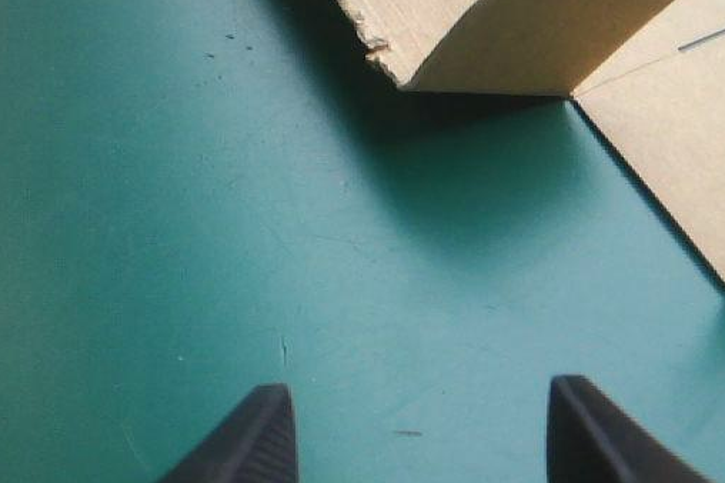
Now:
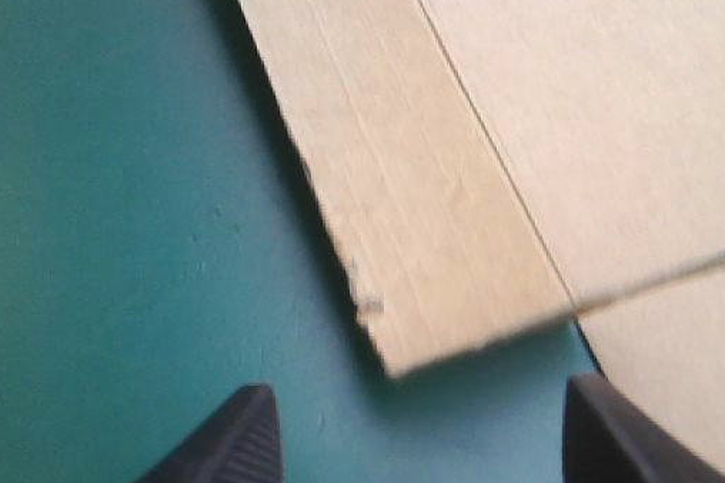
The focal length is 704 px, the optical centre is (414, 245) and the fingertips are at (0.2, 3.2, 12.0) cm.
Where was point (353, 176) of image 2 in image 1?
out of view
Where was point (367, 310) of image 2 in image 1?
[376, 48]
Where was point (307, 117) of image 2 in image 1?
out of view
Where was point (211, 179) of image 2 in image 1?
[199, 17]
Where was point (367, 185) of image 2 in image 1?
out of view
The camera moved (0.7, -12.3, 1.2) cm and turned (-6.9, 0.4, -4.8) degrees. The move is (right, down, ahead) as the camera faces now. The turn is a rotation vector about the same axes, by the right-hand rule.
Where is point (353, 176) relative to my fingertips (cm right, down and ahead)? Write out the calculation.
Same point in image 1: out of view, so can't triangulate
Depth: about 26.1 cm
Right of the camera = (x - centre x) * depth / focal length = (353 - 414) * 26.1 / 704 = -2.3 cm
Down from the camera = (y - centre y) * depth / focal length = (176 - 245) * 26.1 / 704 = -2.6 cm
Offset = (right, down, depth) - fingertips = (-2.3, -2.6, 26.1) - (0.2, 3.2, 12.0) = (-2.5, -5.8, 14.1) cm
Between the fingers? no
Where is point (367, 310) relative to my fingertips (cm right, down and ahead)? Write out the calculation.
Same point in image 1: (376, 48)
Lens distortion: small
Without the rotation = (376, 48) rotated by (6.9, -0.4, 4.8) degrees = (390, -50)
Disparity in y = -50 - 310 = -360 px
Pixels from centre = -50 - 245 = -295 px
Depth = (focal length * move down - pixels from centre * move ahead) / disparity = (704 * (-12.3) - (-295) * 1.2) / (-360) = (-8659.2 - (-354)) / (-360) = -8305.2 / (-360) = 23.1 cm
Right of the camera = (x - centre x) * depth / focal length = (367 - 414) * 23.1 / 704 = -1.5 cm
Down from the camera = (y - centre y) * depth / focal length = (310 - 245) * 23.1 / 704 = 2.1 cm
Offset = (right, down, depth) - fingertips = (-1.5, 2.1, 23.1) - (0.2, 3.2, 12.0) = (-1.7, -1.1, 11.1) cm
Between the fingers? no
